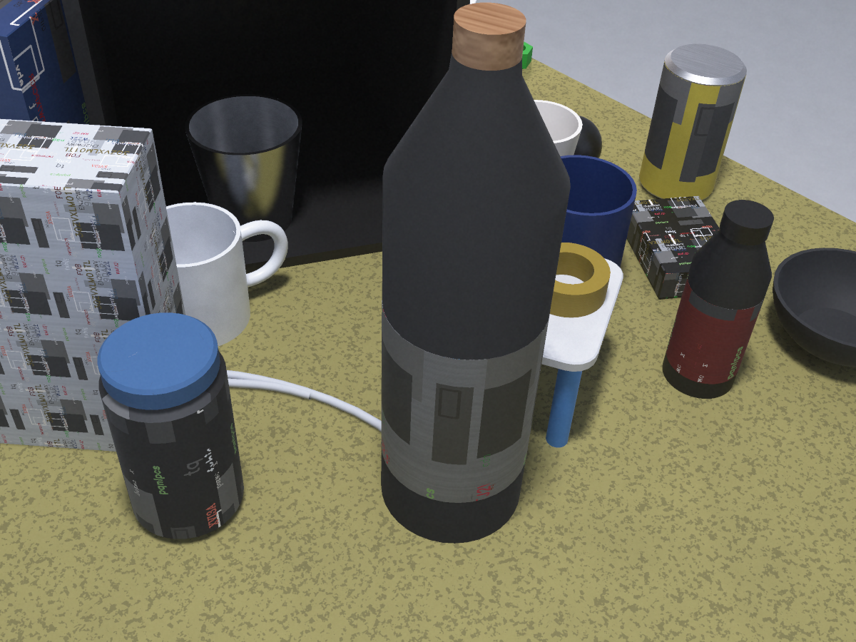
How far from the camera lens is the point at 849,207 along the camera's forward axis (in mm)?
2086

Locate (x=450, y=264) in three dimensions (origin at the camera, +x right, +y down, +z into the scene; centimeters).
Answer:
(1.0, -2.6, 43.4)

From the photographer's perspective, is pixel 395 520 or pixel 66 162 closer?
pixel 66 162

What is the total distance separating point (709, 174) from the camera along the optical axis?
2.706 feet

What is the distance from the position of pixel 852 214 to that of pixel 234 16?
158.8 cm

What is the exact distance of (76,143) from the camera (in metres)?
0.509

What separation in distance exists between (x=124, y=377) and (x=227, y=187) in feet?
0.874

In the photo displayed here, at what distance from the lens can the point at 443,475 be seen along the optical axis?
53.5cm

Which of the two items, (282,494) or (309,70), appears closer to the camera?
(282,494)

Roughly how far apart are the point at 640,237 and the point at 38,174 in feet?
1.527

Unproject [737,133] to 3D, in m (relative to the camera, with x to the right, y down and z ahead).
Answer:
(0.737, -0.448, 2.298)

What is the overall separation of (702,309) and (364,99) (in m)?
0.446

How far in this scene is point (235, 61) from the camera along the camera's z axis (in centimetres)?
95.1

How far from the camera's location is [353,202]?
812 millimetres

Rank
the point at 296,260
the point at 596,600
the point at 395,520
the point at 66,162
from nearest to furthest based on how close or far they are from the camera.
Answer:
1. the point at 66,162
2. the point at 596,600
3. the point at 395,520
4. the point at 296,260

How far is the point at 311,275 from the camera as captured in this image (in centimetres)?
75.5

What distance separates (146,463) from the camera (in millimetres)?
519
